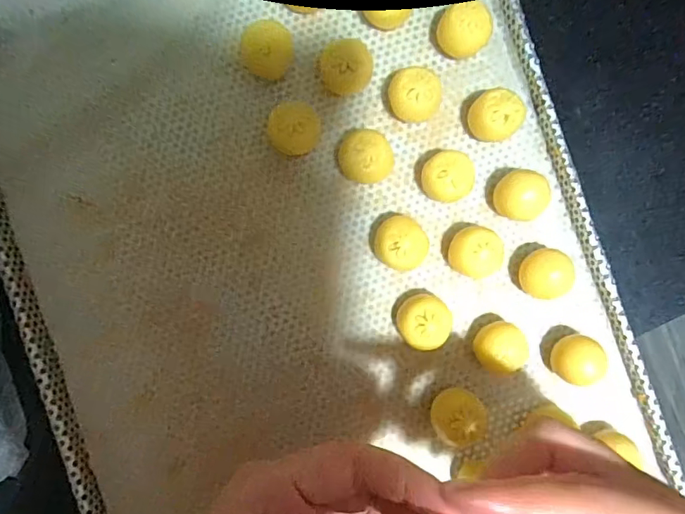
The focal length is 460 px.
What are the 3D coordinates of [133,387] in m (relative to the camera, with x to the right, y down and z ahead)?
(-0.116, 0.072, 0.256)

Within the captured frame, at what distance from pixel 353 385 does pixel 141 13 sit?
23.7cm

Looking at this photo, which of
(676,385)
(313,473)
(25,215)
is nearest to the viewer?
(313,473)

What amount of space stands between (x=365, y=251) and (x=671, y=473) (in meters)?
0.21

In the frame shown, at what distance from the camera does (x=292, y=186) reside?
263 millimetres

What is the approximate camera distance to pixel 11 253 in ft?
0.81

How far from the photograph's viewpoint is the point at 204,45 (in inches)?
10.32

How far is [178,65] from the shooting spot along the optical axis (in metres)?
0.26

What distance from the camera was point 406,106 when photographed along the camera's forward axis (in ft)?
0.81

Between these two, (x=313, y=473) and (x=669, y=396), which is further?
(x=669, y=396)

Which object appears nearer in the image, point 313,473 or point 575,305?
point 313,473

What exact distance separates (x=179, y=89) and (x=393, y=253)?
15.2cm

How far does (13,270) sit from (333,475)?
0.665ft

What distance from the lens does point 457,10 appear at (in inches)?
9.63

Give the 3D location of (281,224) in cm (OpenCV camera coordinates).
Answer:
(-3.4, -1.8, 26.2)

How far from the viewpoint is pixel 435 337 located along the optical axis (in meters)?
0.24

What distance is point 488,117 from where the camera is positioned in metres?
0.25

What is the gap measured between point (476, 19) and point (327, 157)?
0.11 m

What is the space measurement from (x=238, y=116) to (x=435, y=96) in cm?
11.0

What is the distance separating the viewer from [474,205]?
0.882 ft

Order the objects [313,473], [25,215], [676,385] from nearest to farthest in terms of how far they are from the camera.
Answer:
[313,473]
[25,215]
[676,385]

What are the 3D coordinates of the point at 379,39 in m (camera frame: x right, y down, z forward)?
(0.021, -0.125, 0.267)
